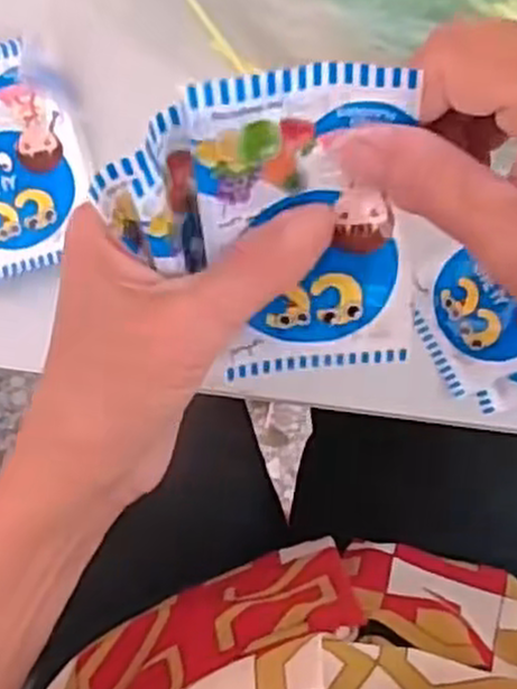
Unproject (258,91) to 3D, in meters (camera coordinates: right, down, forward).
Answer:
(0.000, -0.069, 0.241)

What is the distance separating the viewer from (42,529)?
26.5 centimetres

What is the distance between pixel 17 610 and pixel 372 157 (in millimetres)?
185

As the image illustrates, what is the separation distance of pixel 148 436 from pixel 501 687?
0.176 m

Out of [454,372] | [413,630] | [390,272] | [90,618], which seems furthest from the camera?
[90,618]

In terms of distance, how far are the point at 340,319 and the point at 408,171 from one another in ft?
0.200

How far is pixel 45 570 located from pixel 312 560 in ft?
0.665

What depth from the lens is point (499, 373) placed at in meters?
0.394

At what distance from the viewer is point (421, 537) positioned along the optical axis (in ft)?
1.779

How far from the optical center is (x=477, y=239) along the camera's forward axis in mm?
243

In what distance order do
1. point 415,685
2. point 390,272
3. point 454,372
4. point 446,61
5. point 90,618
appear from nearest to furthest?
point 446,61, point 390,272, point 415,685, point 454,372, point 90,618

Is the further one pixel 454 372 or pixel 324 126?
pixel 454 372

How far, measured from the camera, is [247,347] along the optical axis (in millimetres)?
296

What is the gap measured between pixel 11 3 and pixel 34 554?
12.71 inches

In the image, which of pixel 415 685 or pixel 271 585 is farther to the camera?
pixel 271 585

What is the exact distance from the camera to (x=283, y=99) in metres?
0.243

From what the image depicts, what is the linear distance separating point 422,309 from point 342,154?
0.169 m

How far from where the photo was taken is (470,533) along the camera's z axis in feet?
1.775

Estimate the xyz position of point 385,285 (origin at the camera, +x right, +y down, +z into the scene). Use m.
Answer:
(0.042, -0.019, 0.284)

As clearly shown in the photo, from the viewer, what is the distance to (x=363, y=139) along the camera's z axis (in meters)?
0.246

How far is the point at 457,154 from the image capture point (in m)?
0.242

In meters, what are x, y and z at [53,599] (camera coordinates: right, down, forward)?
(-0.072, 0.090, 0.289)
